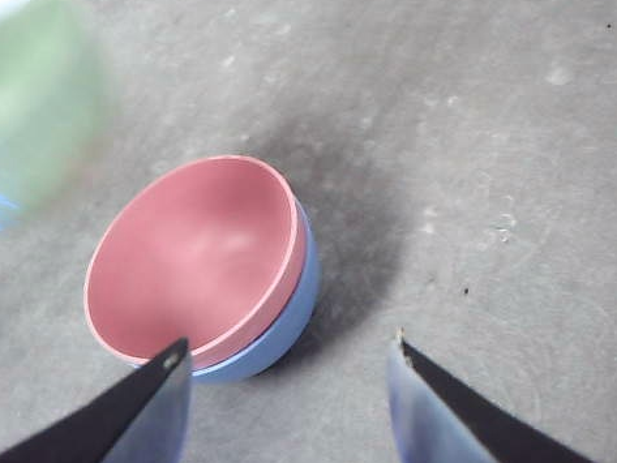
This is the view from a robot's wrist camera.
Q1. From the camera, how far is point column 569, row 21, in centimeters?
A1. Somewhere near 46.5 centimeters.

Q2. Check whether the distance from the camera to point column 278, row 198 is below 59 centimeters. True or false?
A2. True.

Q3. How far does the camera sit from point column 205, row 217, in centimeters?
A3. It's roughly 42.2 centimeters from the lens.

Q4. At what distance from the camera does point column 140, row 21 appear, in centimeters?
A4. Close to 72.1 centimeters.

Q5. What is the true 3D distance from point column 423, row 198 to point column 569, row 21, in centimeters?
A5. Just about 18.6 centimeters.

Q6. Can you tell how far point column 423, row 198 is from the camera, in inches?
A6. Depth: 16.8 inches.

